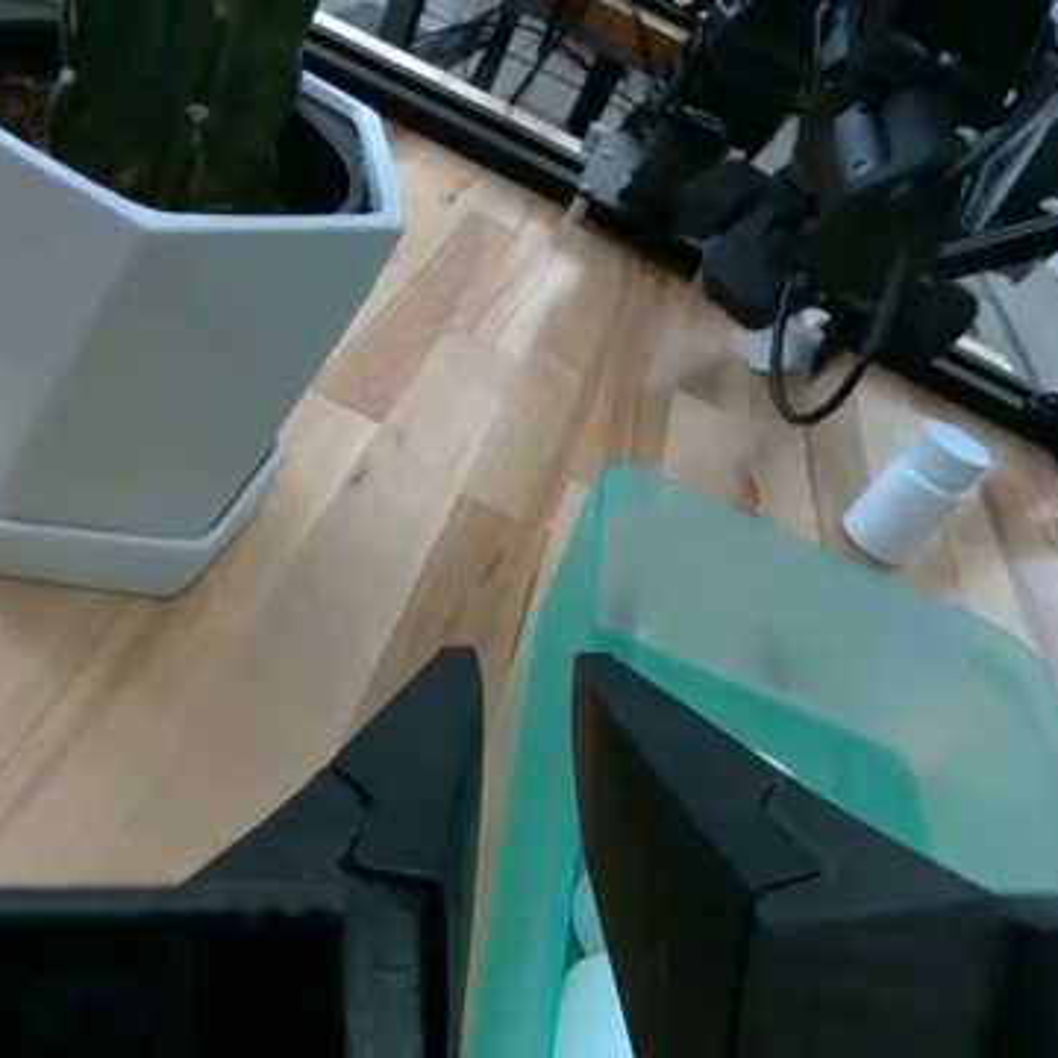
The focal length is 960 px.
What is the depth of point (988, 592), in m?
0.53
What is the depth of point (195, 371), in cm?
24.8
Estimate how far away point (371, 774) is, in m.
0.07
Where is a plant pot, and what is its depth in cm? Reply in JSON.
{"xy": [113, 327], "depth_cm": 22.5}
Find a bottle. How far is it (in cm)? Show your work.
Position in the image: (918, 495)
Edges: (891, 468), (944, 519)
Size in pixels = √((944 − 891)² + (519 − 468)²) = 74 px
Actual size ≈ 3.6 cm
Depth = focal length × actual size ÷ size in pixels = 960 × 3.6 ÷ 74 = 46.7 cm
